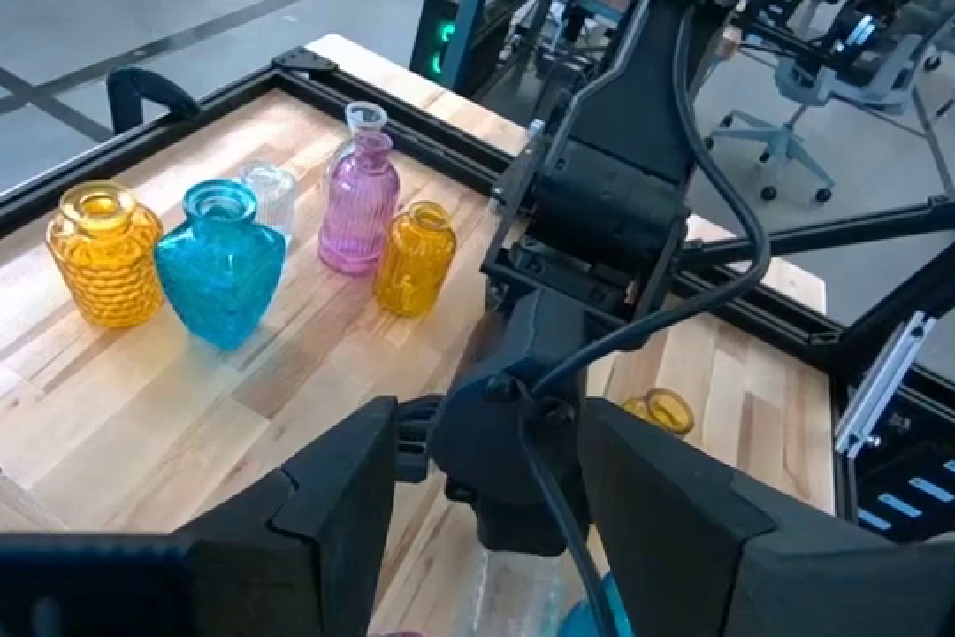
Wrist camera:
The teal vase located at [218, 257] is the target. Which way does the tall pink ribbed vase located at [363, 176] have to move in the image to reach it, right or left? left
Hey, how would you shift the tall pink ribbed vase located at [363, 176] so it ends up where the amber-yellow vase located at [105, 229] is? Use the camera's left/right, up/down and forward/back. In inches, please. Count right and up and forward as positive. (-6.3, -2.4, -3.9)
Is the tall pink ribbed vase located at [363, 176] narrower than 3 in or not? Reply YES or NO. YES
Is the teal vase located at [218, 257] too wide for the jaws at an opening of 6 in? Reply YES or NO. NO
